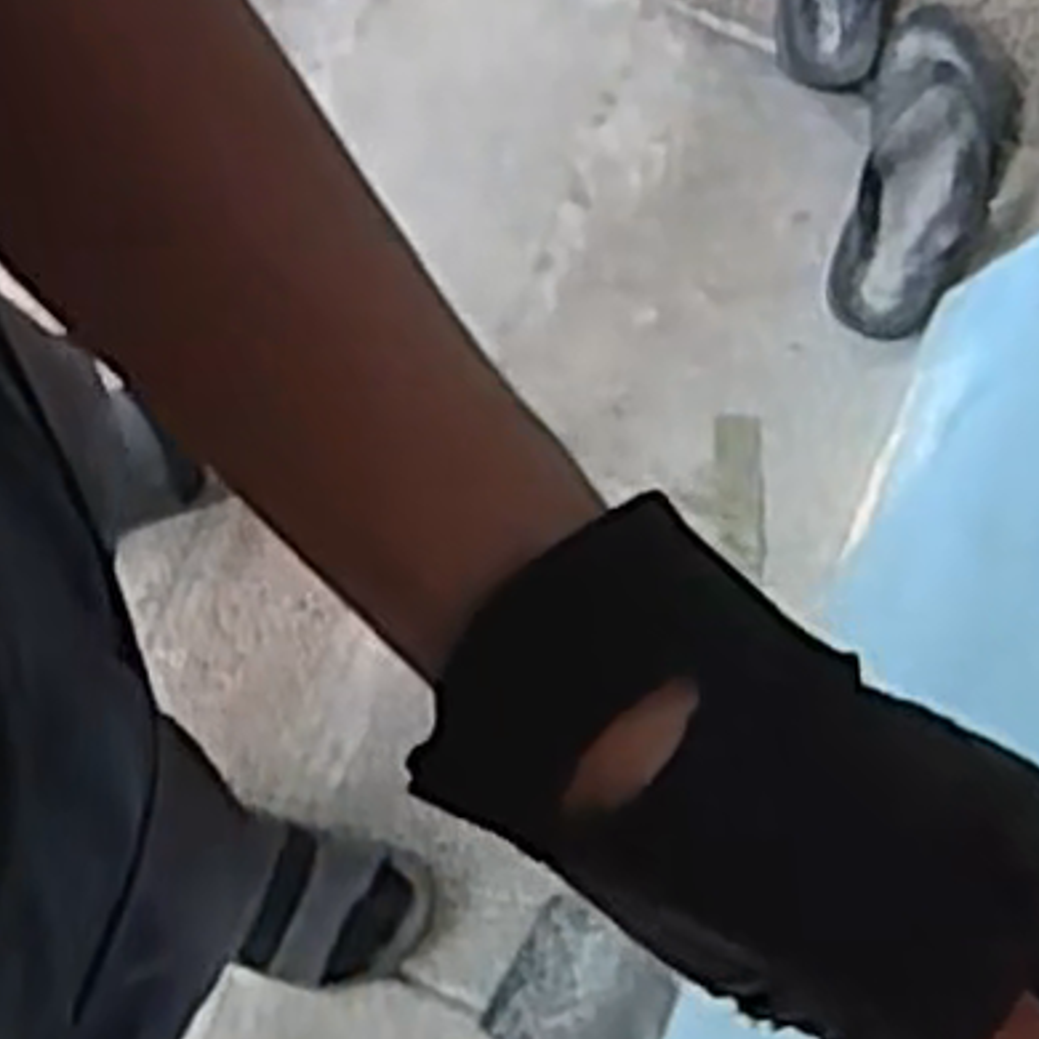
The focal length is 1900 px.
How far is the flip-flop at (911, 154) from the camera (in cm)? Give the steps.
Opposite edges: (962, 15), (885, 343)
True span ≈ 27.8 cm
Span in the image = √((962 - 885)² + (343 - 15)²) = 337 px
Distance = focal length × true span / span in the image = 1900 × 27.8 / 337 = 156.7 cm
